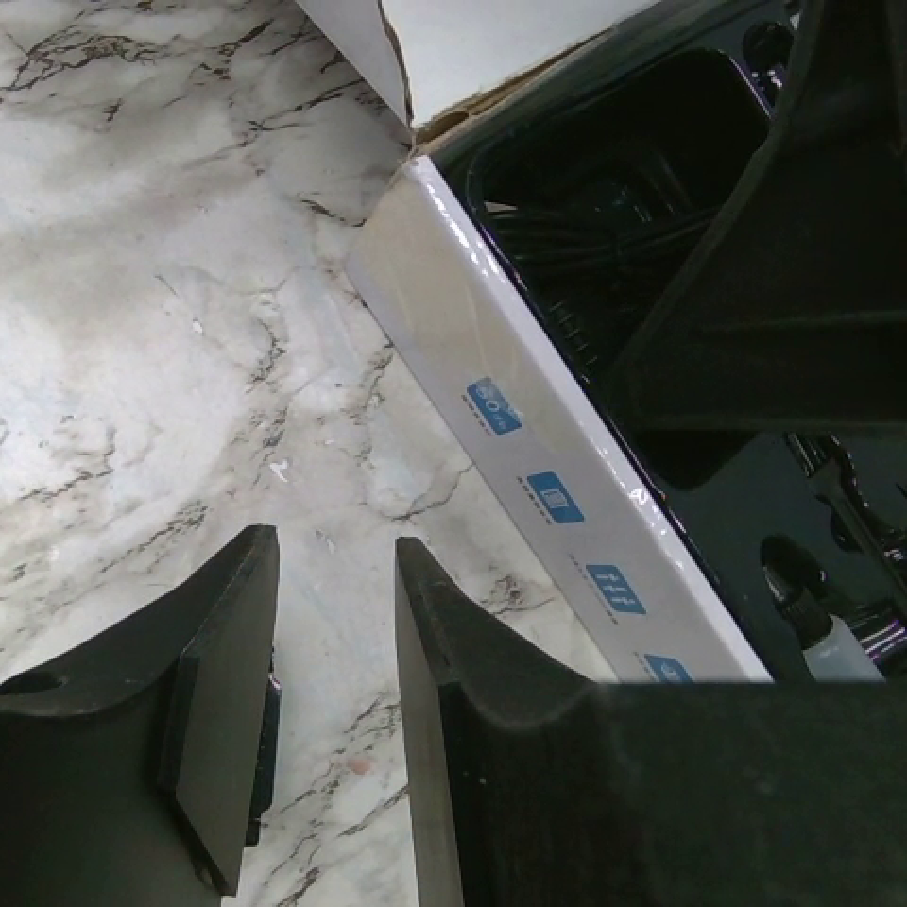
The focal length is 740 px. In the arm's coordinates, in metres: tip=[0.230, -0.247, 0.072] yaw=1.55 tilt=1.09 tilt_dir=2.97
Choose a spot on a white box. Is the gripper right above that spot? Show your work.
White box: pixel (454, 65)
Spot straight below the gripper: (277, 570)
Offset right in the picture: about 0.027 m
Offset up in the picture: about 0.113 m
Picture right, in the arm's axes = (cos(yaw), sin(yaw)) = (cos(1.55), sin(1.55)) = (0.021, 1.000)
Picture up, in the arm's axes = (-sin(yaw), cos(yaw)) = (-1.000, 0.021)
Move = offset right * picture right + offset up * picture up = 0.027 * (0.021, 1.000) + 0.113 * (-1.000, 0.021) = (-0.112, 0.029) m
Goal = tip + move = (0.230, -0.247) + (-0.112, 0.029) = (0.118, -0.218) m
Length of the move = sqrt((-0.112)^2 + 0.029^2) = 0.116 m
Lined up (within 0.02 m)? 0.116 >= 0.02, so no
